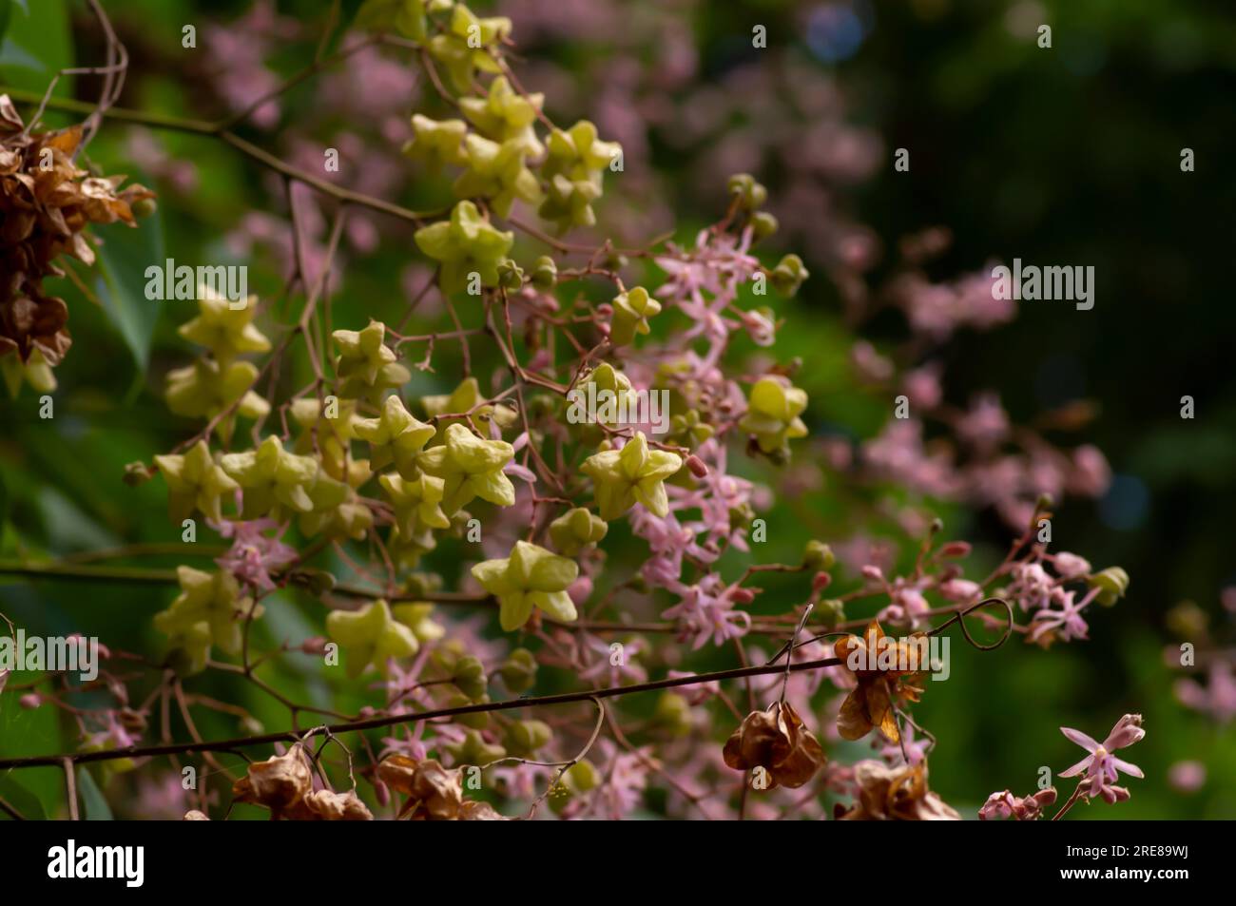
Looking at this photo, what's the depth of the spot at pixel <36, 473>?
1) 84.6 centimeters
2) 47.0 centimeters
2)
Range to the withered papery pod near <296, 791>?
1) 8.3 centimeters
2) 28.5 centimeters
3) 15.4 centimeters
2)
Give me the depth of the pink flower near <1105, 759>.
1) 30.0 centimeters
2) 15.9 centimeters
1)
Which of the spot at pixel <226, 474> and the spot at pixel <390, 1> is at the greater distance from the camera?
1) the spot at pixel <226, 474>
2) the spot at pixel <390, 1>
2)
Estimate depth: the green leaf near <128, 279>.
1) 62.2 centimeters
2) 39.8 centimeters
2)
